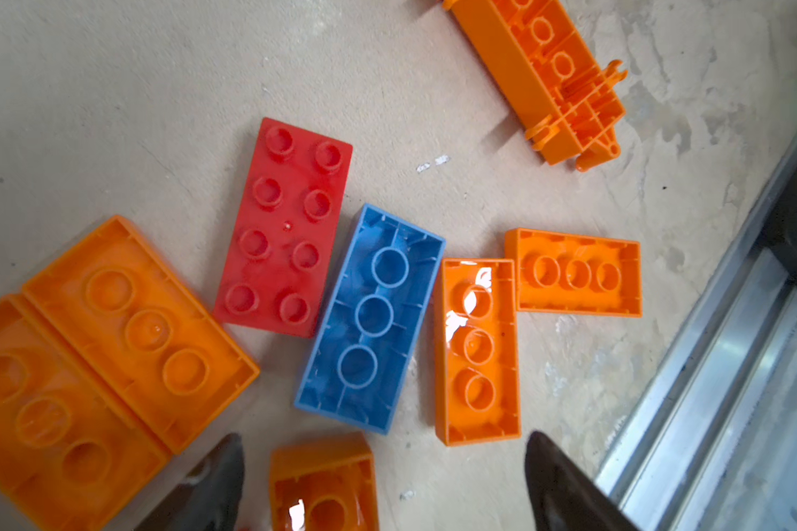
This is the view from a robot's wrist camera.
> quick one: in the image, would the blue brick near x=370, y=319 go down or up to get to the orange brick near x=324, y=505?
down
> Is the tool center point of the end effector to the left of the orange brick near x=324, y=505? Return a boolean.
false
